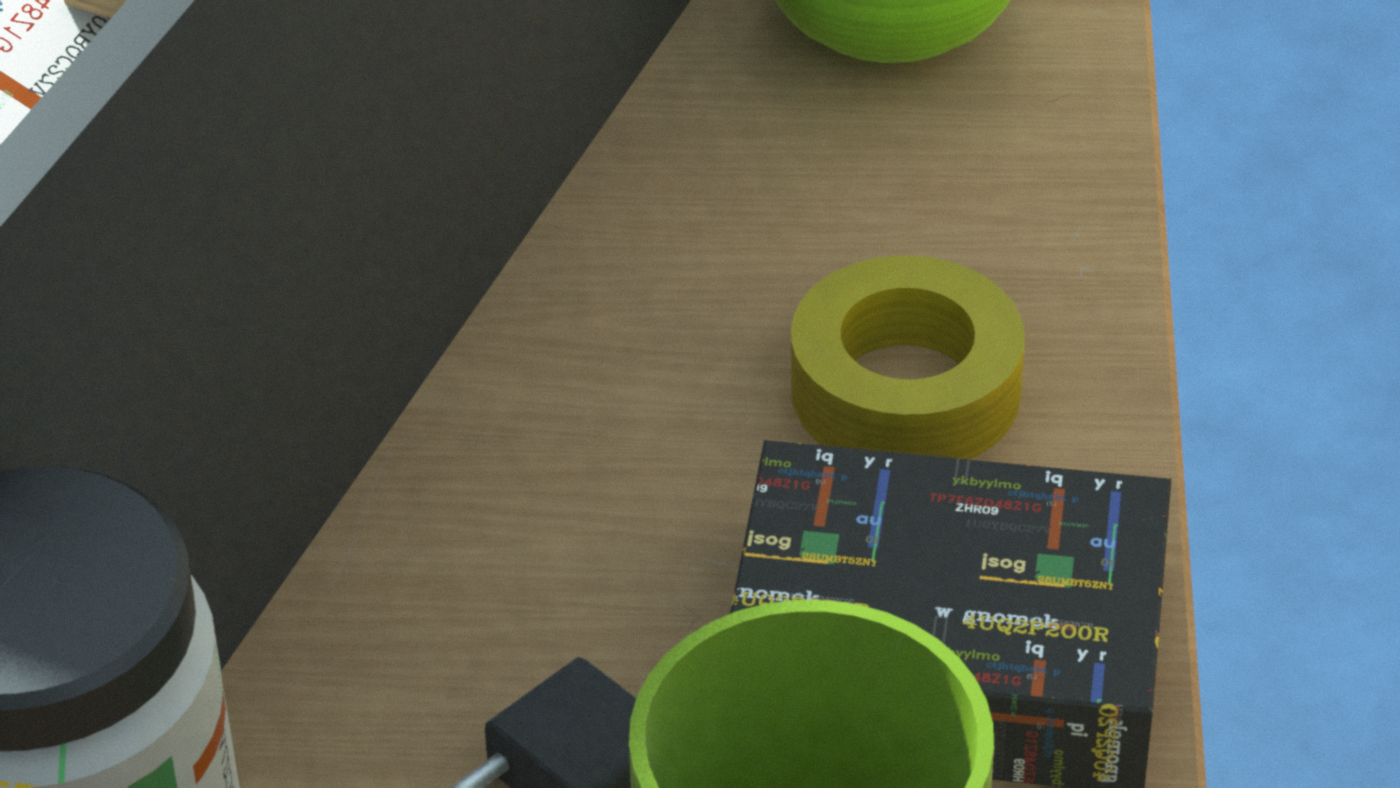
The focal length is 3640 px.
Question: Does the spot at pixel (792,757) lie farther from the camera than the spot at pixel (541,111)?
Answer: no

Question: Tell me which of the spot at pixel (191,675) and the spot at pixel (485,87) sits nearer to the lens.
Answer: the spot at pixel (191,675)

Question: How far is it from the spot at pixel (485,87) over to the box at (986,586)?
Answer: around 179 mm

